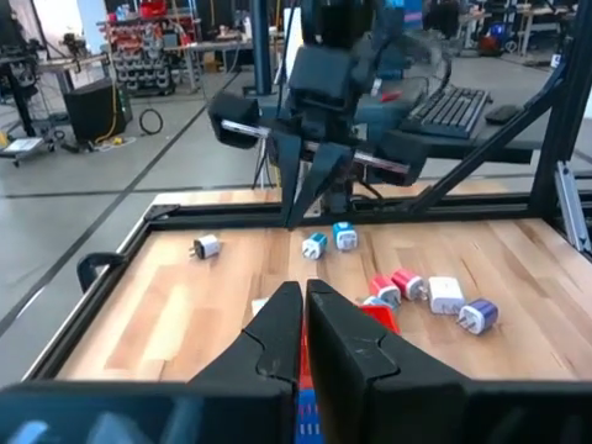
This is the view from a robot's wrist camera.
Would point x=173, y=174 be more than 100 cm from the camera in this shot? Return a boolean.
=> True
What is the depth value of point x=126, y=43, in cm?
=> Approximately 516.3 cm
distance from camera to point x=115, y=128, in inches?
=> Approximately 178.1 in
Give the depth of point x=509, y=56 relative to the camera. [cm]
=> Approximately 564.8 cm
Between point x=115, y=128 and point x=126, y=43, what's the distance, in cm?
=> Approximately 144.4 cm
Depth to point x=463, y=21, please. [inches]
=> Approximately 210.0 in
